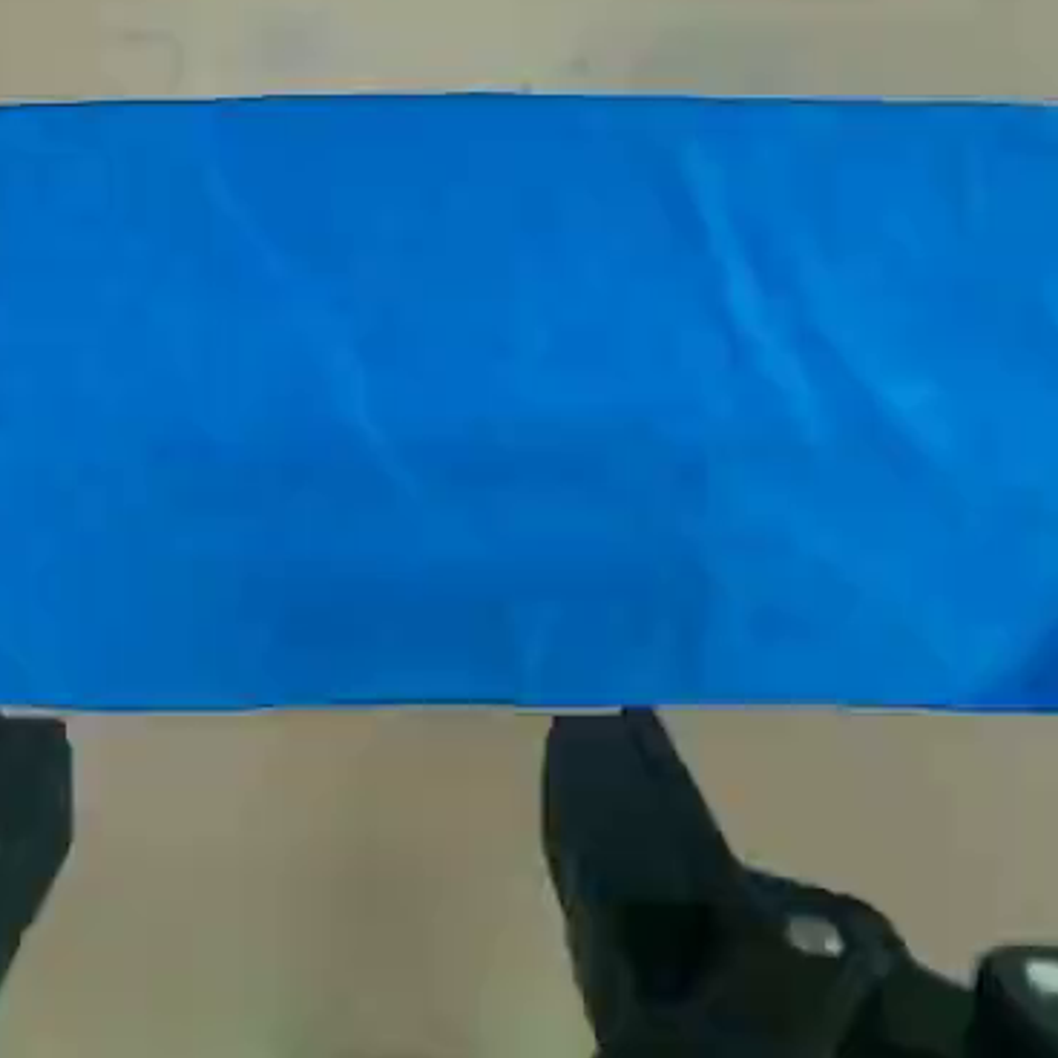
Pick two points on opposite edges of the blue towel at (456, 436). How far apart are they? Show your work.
Physical span: about 33.8 cm
Edges: (456, 700), (458, 97)
Span in pixels = sqrt((458 - 456)^2 + (700 - 97)^2) = 603 px
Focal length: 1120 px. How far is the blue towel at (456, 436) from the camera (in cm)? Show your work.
Depth = focal length * physical span / span in pixels = 1120 * 33.8 / 603 = 62.8 cm
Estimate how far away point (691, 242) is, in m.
0.603
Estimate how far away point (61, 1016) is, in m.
0.677
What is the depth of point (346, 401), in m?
0.616
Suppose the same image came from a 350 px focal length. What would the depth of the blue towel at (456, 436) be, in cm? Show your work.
Depth = focal length * physical span / span in pixels = 350 * 33.8 / 603 = 19.6 cm
